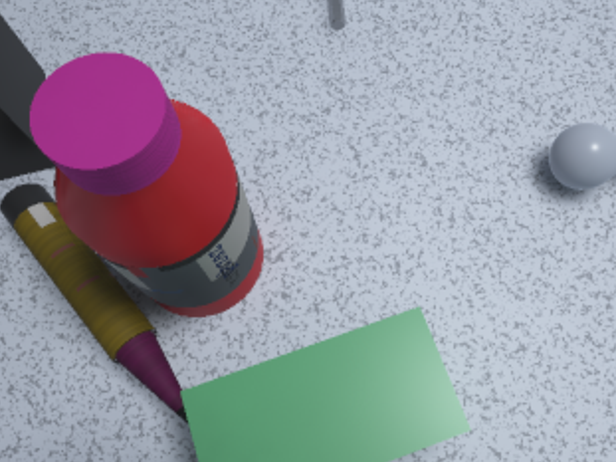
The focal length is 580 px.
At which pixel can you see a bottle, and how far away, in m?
(147,183), 0.140 m

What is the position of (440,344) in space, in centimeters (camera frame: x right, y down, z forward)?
(4.8, 4.1, 20.8)

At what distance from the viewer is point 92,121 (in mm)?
132

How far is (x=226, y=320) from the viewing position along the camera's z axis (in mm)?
216

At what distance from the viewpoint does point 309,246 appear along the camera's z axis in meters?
0.225

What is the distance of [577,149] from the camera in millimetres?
208

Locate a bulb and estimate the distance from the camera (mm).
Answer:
(599, 155), 206 mm

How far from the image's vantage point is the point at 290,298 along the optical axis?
218 mm

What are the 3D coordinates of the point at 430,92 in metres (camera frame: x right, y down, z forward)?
(0.052, -0.058, 0.247)

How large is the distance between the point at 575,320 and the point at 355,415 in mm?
97

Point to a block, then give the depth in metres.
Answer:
(321,413), 0.166 metres

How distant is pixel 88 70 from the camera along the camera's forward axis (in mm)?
137

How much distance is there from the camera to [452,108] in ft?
0.800

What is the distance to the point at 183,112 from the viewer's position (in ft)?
0.505

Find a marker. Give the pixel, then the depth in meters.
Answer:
(92, 292), 0.204 meters
